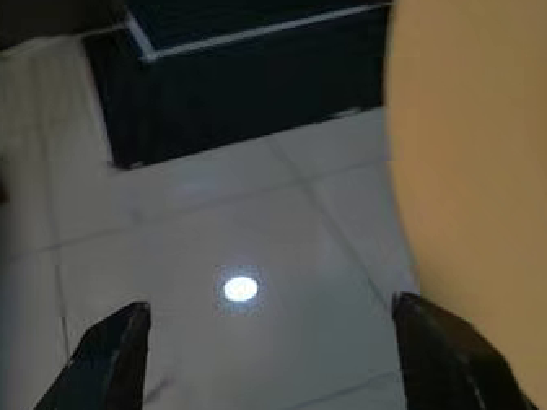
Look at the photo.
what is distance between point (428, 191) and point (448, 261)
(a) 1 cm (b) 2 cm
(b) 2 cm

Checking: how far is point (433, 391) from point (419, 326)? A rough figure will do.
1 cm.

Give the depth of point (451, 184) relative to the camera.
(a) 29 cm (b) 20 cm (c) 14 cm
(c) 14 cm

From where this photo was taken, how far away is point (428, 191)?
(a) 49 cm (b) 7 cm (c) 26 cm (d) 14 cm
(d) 14 cm

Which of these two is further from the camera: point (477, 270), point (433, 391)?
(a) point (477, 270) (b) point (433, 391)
(a) point (477, 270)

